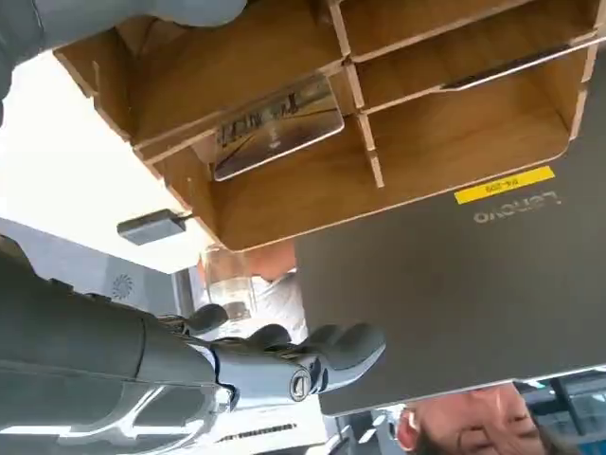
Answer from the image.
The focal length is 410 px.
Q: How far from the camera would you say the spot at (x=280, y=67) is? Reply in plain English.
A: 17.8 centimeters, roughly.
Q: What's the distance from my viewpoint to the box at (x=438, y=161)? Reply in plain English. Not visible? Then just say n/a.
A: Estimated at 23.1 centimeters.
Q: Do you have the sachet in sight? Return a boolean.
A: False
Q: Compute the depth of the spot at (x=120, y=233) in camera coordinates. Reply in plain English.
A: Looks like 48.5 centimeters.
